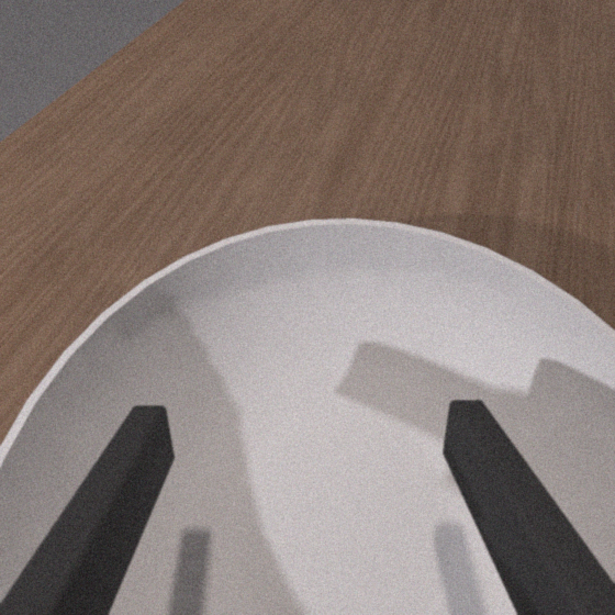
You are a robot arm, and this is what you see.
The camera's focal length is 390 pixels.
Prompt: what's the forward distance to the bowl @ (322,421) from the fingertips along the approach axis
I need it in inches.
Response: 1.8 inches

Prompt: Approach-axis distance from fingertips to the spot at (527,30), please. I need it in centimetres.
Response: 33.7 centimetres

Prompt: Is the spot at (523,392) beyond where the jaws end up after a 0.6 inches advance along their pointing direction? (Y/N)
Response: Y

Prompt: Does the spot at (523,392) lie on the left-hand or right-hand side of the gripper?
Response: Right

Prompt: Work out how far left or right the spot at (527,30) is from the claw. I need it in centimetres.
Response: Right 20.5 centimetres

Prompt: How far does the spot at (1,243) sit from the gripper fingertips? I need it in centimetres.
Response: 23.2 centimetres

